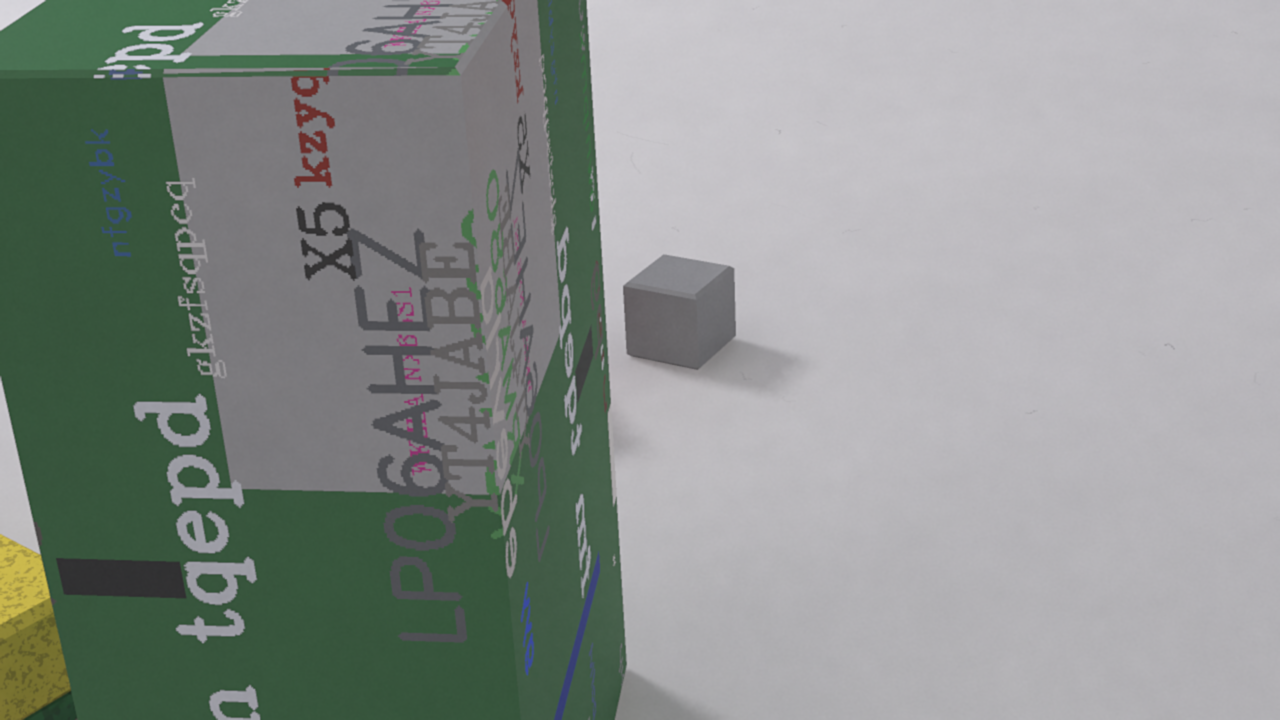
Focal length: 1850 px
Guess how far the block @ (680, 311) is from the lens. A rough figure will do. 0.48 meters
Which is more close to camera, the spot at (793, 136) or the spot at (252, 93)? the spot at (252, 93)
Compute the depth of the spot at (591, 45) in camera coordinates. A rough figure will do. 0.75 meters
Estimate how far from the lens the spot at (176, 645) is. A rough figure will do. 0.26 meters
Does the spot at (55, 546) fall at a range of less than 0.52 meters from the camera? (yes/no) yes
